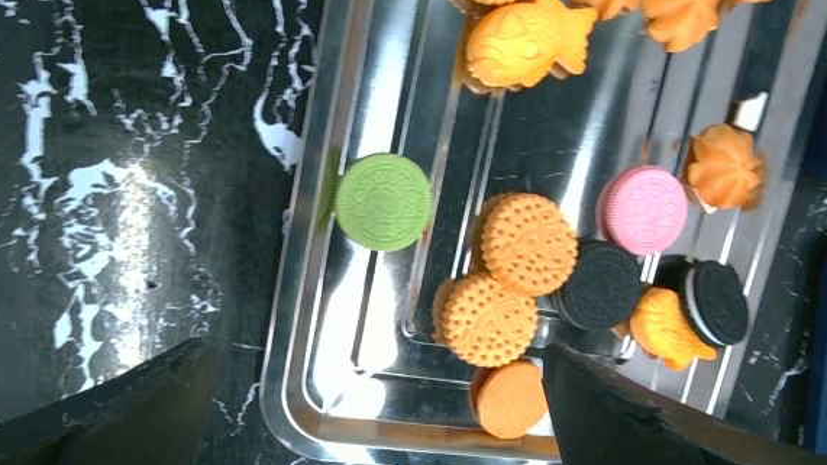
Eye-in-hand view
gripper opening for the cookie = 0.050 m.
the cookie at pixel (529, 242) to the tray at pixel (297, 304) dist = 0.111 m.
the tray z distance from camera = 0.259 m.
